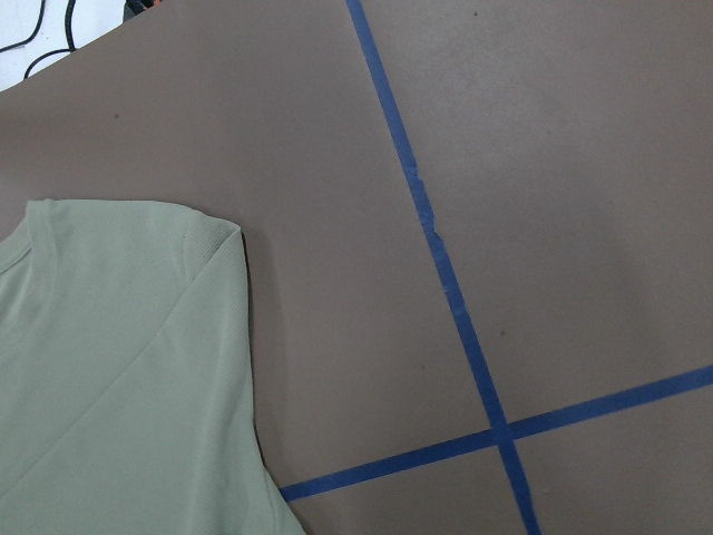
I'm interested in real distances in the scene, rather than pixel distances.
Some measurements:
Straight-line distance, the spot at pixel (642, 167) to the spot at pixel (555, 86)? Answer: They're about 7.5 cm apart.
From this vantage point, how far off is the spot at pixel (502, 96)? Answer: 34.1 cm.
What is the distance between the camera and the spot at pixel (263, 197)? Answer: About 38.2 cm from the camera.
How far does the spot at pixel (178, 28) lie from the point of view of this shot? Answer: It's roughly 42.5 cm from the lens.
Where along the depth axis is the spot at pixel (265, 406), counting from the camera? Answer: Roughly 35.9 cm from the viewpoint.
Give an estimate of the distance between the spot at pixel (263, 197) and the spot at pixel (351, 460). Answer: About 19.5 cm, straight-line.
